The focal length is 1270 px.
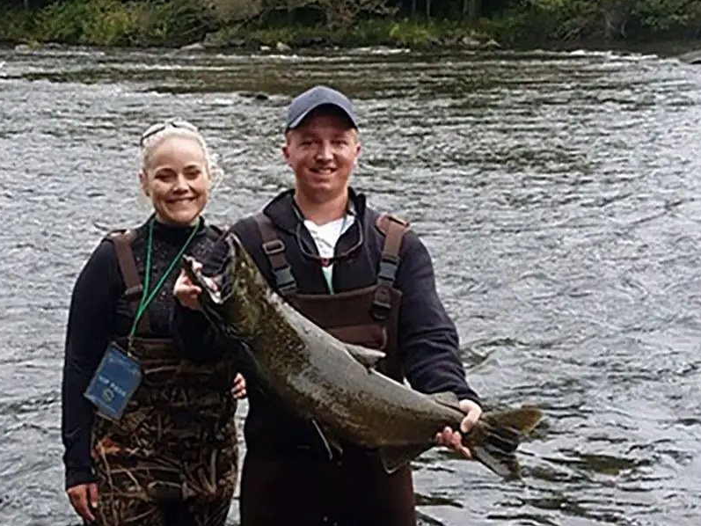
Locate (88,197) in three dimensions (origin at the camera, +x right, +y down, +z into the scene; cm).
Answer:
(-364, -91, 1751)

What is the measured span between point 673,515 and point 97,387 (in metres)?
4.29

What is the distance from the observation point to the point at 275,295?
3938 millimetres

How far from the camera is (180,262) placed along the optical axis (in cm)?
439

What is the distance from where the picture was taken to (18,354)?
10433 millimetres

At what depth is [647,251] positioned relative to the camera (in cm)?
1440

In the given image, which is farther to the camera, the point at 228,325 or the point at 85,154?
the point at 85,154

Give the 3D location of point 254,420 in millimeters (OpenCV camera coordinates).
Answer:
(-325, 532, 4278)

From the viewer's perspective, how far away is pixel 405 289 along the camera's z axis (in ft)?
14.2

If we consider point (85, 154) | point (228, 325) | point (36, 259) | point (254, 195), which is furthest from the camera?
point (85, 154)

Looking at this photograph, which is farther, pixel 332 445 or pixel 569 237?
pixel 569 237

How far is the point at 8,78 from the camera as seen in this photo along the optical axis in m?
35.7

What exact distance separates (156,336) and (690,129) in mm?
21095

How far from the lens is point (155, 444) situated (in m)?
4.38

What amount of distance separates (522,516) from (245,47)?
1686 inches

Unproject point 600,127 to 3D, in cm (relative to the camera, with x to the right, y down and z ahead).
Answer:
(462, -249, 2413)

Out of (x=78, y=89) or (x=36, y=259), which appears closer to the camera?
(x=36, y=259)

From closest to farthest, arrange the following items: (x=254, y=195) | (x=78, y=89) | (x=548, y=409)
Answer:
(x=548, y=409)
(x=254, y=195)
(x=78, y=89)

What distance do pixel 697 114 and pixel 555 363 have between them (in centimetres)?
1735

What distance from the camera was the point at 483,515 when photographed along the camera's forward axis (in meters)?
7.46

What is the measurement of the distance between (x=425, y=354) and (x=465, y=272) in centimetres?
899

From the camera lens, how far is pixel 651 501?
7638 millimetres

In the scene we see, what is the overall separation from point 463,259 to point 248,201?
3.75 m
